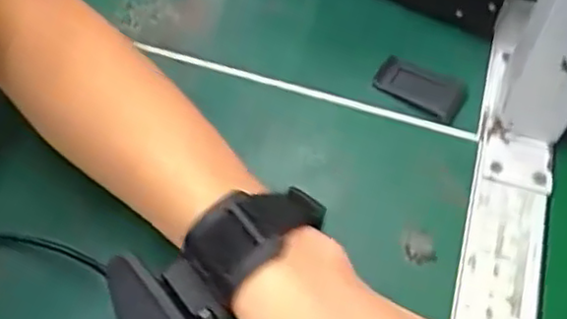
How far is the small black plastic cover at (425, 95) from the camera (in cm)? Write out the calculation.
Edges: (381, 64), (460, 108)
Physical size ≈ 5.7 cm
Size in pixels = √((460 − 381)² + (108 − 64)²) = 90 px
Focal length ≈ 660 px
Depth = focal length × physical size ÷ size in pixels = 660 × 5.7 ÷ 90 = 41.8 cm
